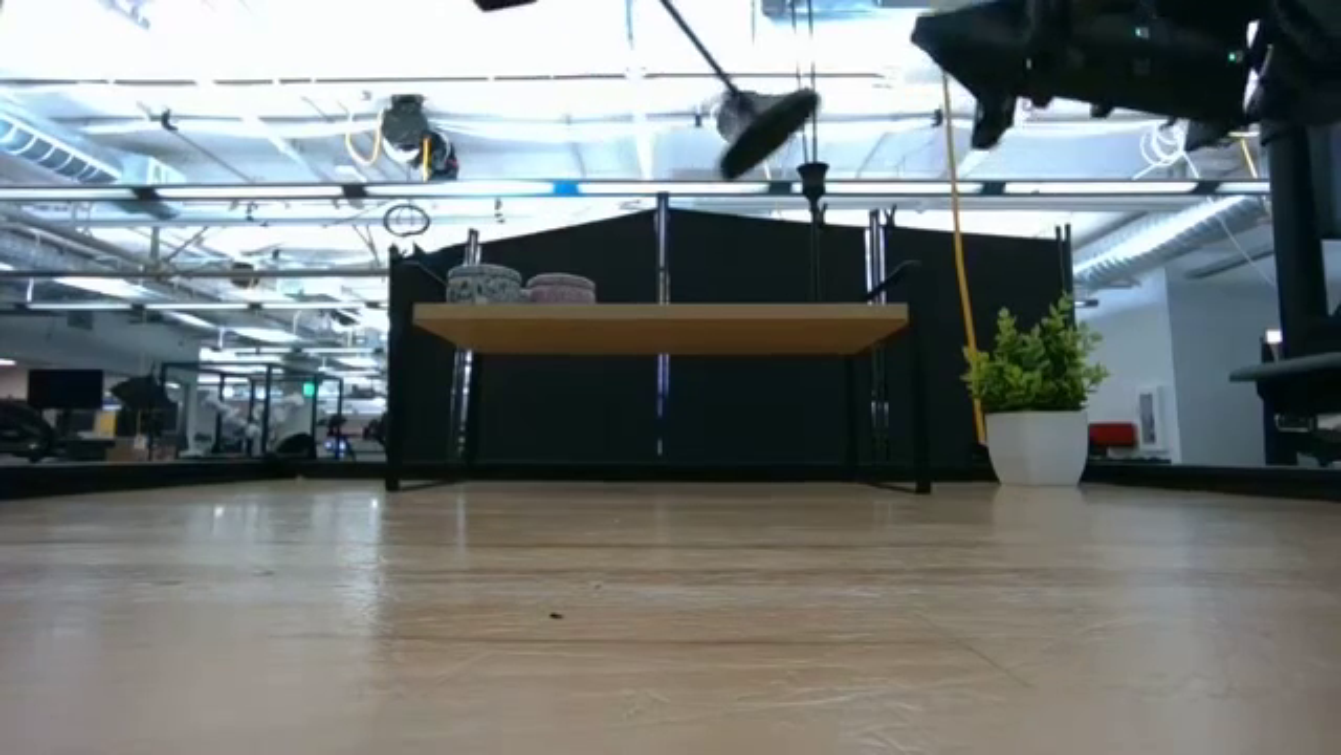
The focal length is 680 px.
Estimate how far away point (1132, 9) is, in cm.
45.4
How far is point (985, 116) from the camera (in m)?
0.554
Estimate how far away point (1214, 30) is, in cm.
43.9
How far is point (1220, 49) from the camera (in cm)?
43.5
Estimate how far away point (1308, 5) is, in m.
0.396
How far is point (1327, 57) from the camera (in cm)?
39.3
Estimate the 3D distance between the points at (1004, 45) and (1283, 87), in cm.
16.5
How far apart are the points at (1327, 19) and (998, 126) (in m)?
0.182
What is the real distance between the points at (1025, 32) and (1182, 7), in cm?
12.0
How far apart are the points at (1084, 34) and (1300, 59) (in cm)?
11.5
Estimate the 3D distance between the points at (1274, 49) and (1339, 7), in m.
0.032
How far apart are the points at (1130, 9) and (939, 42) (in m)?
0.120
